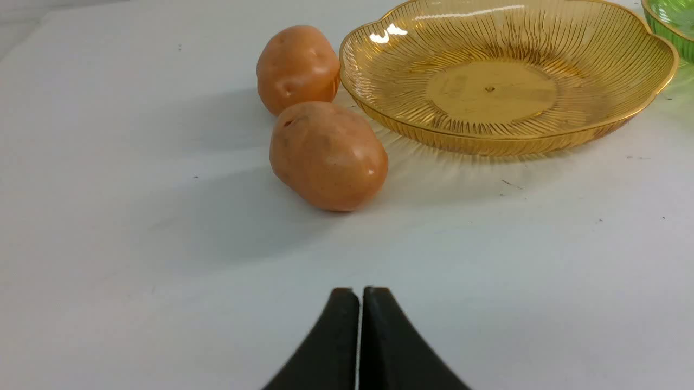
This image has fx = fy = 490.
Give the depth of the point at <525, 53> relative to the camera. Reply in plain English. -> About 43.8 centimeters.
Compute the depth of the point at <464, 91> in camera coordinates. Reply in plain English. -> About 41.5 centimeters.
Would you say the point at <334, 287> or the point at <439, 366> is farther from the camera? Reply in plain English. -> The point at <334, 287> is the more distant one.
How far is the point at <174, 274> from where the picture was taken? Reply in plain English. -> Its depth is about 30.5 centimeters.
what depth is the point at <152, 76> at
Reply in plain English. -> Depth: 50.0 centimeters.
